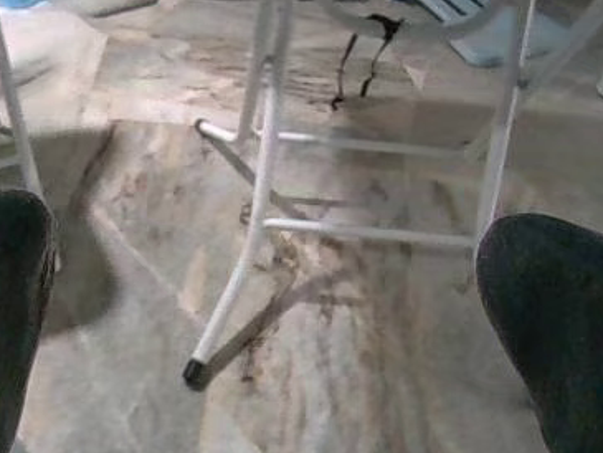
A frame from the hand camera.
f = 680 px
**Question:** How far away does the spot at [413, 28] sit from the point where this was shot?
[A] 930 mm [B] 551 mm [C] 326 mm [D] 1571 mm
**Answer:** A

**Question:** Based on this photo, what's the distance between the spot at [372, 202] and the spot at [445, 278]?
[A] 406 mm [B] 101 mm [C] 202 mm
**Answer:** C

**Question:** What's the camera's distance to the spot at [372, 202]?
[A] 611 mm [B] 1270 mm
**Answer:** B

